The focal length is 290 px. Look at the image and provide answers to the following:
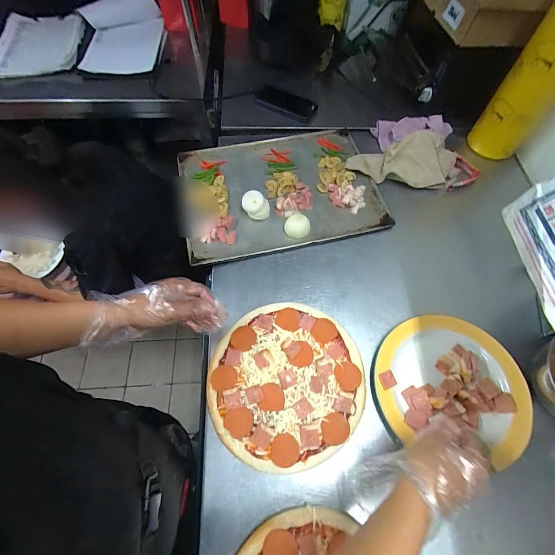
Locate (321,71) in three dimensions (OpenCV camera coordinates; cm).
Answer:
(15.9, -74.2, 104.5)

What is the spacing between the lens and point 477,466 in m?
0.35

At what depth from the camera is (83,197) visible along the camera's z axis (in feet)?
2.82

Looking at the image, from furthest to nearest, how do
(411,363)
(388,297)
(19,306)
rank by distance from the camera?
1. (388,297)
2. (411,363)
3. (19,306)

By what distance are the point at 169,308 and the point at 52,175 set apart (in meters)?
0.71

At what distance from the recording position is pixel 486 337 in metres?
0.51

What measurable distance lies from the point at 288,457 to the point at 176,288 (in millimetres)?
305

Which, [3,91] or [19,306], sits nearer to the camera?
[19,306]

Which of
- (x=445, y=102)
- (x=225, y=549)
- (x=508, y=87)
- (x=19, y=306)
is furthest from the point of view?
(x=445, y=102)

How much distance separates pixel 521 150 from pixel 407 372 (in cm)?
68.8

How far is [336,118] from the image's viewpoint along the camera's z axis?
100.0cm

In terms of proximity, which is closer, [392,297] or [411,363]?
[411,363]

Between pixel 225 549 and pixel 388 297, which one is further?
pixel 388 297

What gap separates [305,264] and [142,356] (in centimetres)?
111.6

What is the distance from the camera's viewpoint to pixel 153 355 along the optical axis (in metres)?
1.38

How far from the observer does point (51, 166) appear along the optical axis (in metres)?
0.80

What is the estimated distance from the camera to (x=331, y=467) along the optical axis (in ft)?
1.46

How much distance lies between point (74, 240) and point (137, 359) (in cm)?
69.6

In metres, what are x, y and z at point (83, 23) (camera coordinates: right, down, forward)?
(-0.666, -0.869, 0.995)

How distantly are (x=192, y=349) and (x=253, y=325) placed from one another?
0.95 m

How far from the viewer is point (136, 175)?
0.87 m

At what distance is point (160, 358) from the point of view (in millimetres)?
1378

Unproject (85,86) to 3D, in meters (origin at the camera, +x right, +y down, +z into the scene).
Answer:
(-0.601, -0.598, 0.909)
